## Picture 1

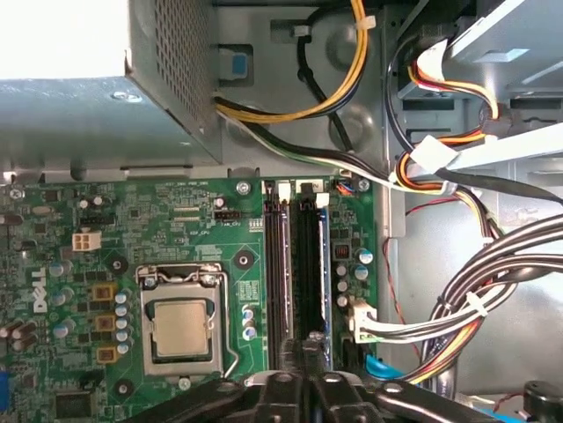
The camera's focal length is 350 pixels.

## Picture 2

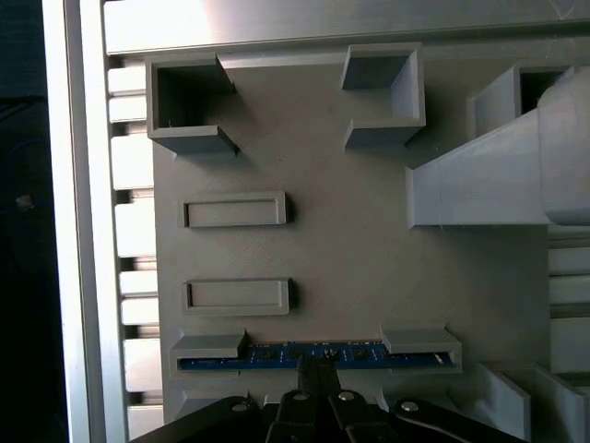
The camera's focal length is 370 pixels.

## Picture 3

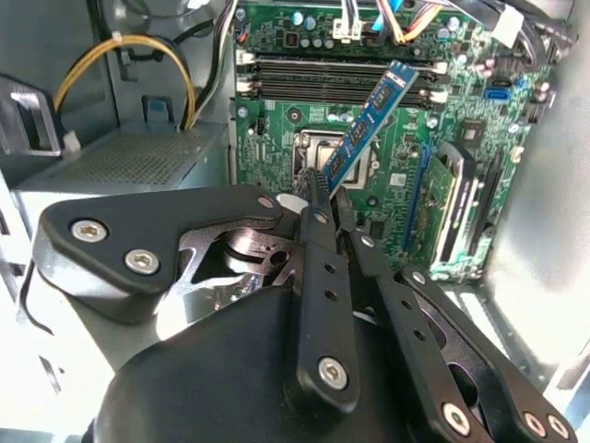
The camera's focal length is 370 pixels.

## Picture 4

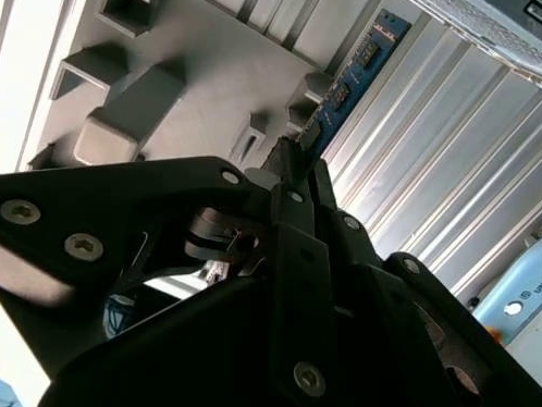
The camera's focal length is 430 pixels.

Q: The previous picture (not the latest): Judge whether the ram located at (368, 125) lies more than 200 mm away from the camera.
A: no
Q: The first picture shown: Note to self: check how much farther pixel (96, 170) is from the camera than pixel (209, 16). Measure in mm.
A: Something like 29 mm.
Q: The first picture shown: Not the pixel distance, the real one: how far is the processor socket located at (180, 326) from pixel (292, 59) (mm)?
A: About 177 mm, straight-line.
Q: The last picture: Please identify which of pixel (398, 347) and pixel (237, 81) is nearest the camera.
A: Pixel (398, 347) is closer.
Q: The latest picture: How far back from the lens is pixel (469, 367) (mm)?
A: Roughly 102 mm from the viewpoint.
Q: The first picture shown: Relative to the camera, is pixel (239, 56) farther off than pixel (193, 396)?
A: yes
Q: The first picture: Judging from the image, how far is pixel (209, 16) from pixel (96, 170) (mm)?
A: Somewhere around 112 mm.
